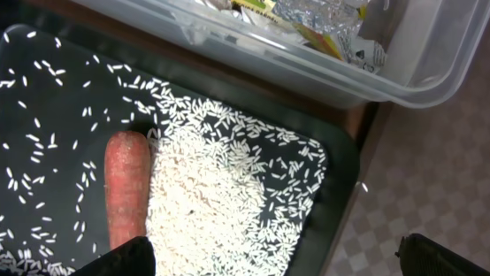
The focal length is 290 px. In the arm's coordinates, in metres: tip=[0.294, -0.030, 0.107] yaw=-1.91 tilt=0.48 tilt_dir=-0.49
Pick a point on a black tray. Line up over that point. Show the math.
Black tray: at (12, 11)
Going straight down, the gripper lands at: (261, 198)
Error right in the image ≈ -0.173 m
Error up in the image ≈ 0.129 m
Image right, in the arm's axes = (cos(yaw), sin(yaw)) = (cos(-1.91), sin(-1.91)) = (-0.333, -0.943)
Image up, in the arm's axes = (-sin(yaw), cos(yaw)) = (0.943, -0.333)
Move = error right × image right + error up × image up = -0.173 × (-0.333, -0.943) + 0.129 × (0.943, -0.333) = (0.179, 0.120) m
Target = tip + move = (0.294, -0.030) + (0.179, 0.120) = (0.473, 0.090) m
Length of the move = √(0.179² + 0.120²) = 0.216 m
Lined up to begin with (within 0.02 m)? 0.216 ≥ 0.02, so no
